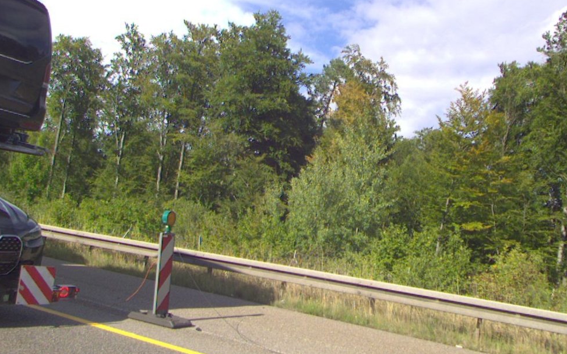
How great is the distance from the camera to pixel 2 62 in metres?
6.48

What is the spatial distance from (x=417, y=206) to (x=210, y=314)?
154 ft

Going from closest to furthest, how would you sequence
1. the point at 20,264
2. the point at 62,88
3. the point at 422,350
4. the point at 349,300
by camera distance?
the point at 20,264
the point at 62,88
the point at 422,350
the point at 349,300

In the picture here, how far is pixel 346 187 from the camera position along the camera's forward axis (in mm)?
33274

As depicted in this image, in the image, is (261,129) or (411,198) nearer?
(411,198)

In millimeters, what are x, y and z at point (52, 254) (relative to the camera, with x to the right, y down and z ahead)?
(-2600, 851, 6508)

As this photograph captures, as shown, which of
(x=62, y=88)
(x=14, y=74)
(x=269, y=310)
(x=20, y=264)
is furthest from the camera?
(x=269, y=310)

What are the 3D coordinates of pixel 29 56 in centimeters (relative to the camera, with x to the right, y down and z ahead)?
(-287, -129, 675)

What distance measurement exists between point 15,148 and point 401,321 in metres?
6.60

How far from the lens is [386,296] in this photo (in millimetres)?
10107

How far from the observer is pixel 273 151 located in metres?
62.5

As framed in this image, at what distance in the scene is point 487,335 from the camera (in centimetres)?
942

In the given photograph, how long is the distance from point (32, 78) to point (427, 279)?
27.1 feet

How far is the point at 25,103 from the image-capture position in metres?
6.84

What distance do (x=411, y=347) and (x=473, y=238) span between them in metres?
35.7

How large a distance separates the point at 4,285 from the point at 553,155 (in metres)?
53.7

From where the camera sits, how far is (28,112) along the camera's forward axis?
6.79 metres

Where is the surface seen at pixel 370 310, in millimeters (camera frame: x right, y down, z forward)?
(1623, 2402, 10489)

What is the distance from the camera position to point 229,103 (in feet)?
193

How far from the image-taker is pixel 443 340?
9046mm

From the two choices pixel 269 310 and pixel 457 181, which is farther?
pixel 457 181

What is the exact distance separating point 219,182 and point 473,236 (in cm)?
2941
